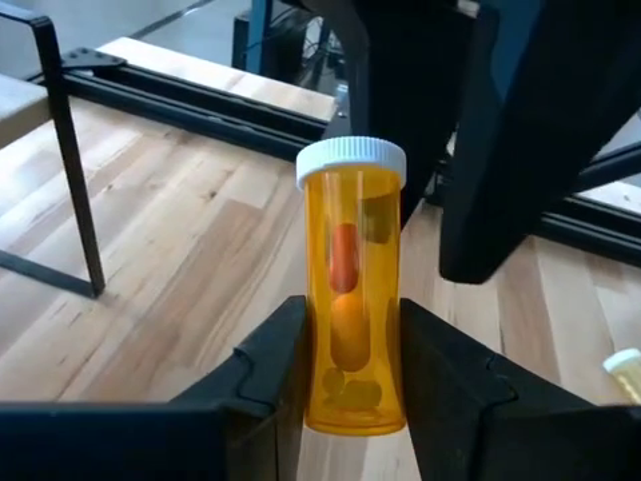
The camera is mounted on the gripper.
How far is the spot at pixel 112,279 from me, looking through this camera?
About 0.313 metres
How far is the spot at pixel 302,70 from me, looking through this camera?
About 2.274 metres
How far is the spot at pixel 99,381 from me, looking through this camera?
About 0.257 metres
How far is the orange bottle at 353,297 from me, looking through this camera?
About 0.091 metres
How far is the spot at pixel 496,294 from me, looking through this camera?
About 0.373 metres
How far is the spot at pixel 146,348 from me, looking through this camera?
About 0.277 metres
